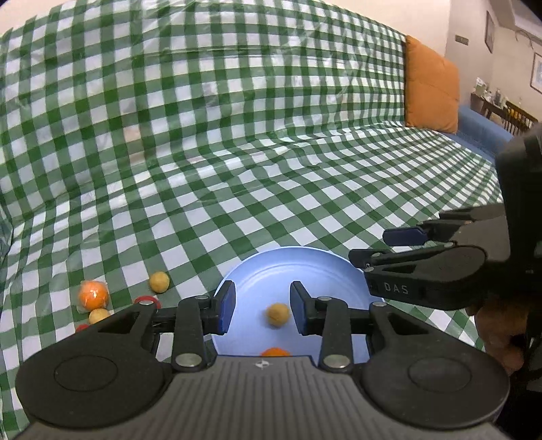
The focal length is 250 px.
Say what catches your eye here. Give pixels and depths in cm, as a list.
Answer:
- small yellow fruit (278,314): 26.4 cm
- light blue plate (305,271): 32.5 cm
- orange cushion (432,90): 84.0 cm

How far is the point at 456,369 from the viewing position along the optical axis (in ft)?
0.146

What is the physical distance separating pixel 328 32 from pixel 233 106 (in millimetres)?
396

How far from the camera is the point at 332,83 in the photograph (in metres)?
0.645

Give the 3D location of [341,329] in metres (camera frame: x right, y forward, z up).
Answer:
(0.025, 0.075, -0.034)

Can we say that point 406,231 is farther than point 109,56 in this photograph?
No

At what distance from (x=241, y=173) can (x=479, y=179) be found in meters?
0.821

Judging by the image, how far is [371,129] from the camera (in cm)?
73.4

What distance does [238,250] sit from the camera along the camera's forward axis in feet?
1.149

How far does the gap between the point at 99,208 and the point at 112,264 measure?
145 mm

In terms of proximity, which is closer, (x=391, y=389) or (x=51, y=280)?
(x=391, y=389)

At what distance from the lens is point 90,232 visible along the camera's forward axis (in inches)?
13.70

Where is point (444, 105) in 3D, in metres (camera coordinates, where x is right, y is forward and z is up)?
(0.884, 0.899, 0.589)

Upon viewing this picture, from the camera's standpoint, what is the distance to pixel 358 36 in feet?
2.057

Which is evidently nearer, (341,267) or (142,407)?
(142,407)

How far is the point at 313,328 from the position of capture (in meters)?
0.096

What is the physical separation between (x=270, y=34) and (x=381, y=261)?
59.9 centimetres

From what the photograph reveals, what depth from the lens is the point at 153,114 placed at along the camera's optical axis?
1.467 feet
